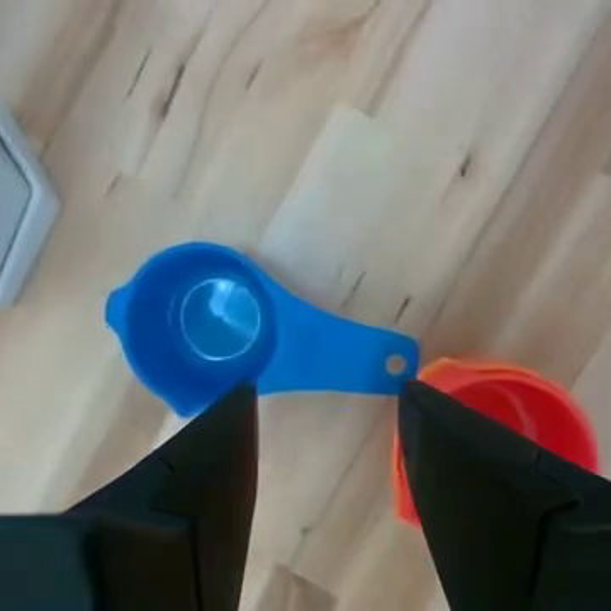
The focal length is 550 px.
In photo terms, if a rope tied to the red cup located at (503,391) is pulled leftwards, does the red cup located at (503,391) move toward the centre or away from the centre?
toward the centre
If I pad the canvas so the red cup located at (503,391) ends up centred, which side needs no padding, right or left?
left
